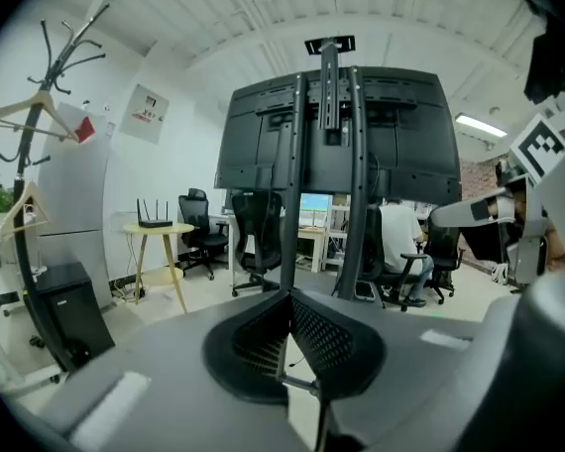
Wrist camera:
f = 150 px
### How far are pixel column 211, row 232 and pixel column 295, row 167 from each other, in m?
2.10 m

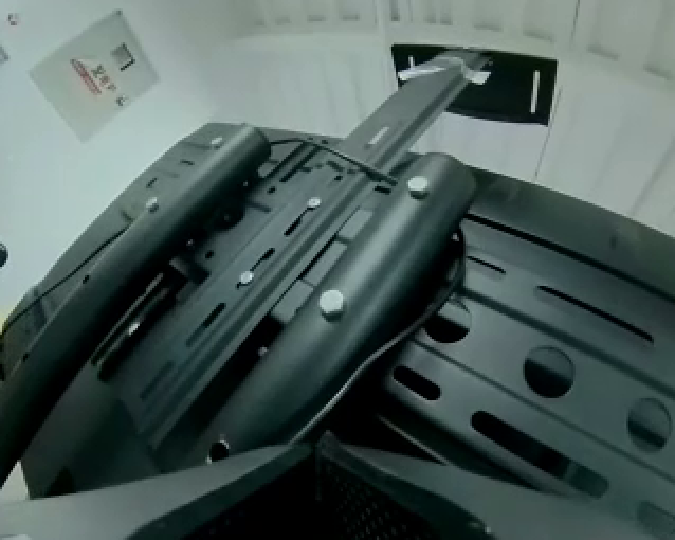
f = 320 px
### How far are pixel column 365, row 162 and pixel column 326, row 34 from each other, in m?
1.65 m

